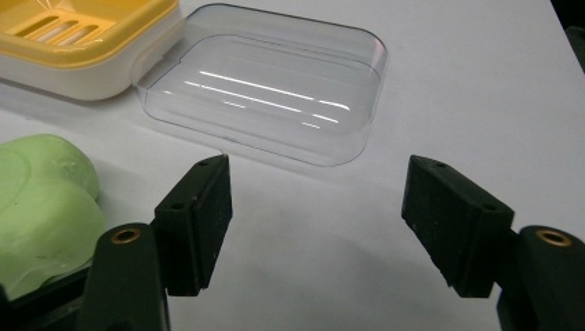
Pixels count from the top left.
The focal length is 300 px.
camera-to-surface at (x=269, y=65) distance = 195 mm
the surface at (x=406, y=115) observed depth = 169 mm
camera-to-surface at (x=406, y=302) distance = 108 mm
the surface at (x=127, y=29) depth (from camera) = 159 mm
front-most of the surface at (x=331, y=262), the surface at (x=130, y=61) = the surface at (x=331, y=262)
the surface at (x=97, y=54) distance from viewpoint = 147 mm
